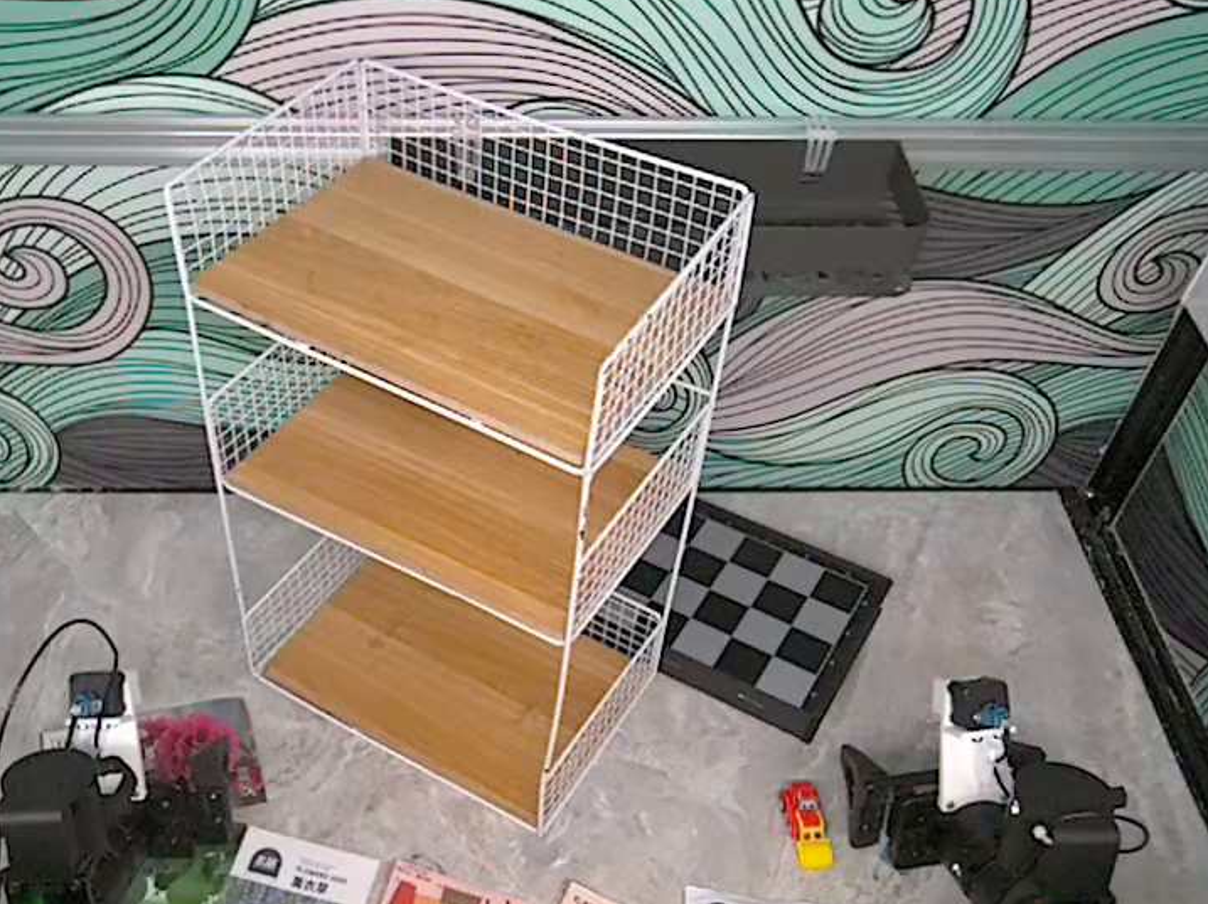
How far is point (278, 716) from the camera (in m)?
1.08
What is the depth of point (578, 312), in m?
0.77
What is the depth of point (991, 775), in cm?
81.8
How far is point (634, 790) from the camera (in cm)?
102.3
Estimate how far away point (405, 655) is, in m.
1.10
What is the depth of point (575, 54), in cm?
93.6
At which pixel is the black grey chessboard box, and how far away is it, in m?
(770, 628), 1.094 m
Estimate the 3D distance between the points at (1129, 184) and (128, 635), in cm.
95.0
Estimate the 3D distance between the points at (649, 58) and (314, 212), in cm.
30.6
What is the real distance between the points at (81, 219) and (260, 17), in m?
0.24
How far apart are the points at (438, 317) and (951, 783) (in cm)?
46.7
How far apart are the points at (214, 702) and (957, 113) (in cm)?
78.5
